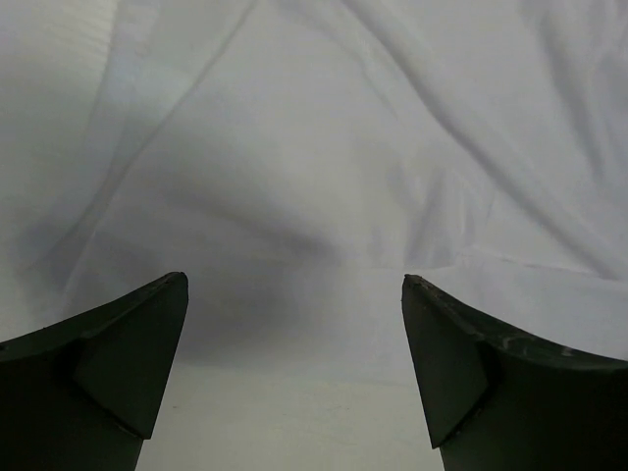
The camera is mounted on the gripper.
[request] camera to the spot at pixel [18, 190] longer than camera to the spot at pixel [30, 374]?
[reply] Yes.
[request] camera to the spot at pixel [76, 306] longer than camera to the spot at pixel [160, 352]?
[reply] Yes.
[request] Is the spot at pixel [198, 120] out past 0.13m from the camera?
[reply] Yes.
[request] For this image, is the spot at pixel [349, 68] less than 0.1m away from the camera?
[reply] No.
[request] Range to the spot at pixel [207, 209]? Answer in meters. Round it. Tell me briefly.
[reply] The spot at pixel [207, 209] has a depth from the camera of 0.19m.
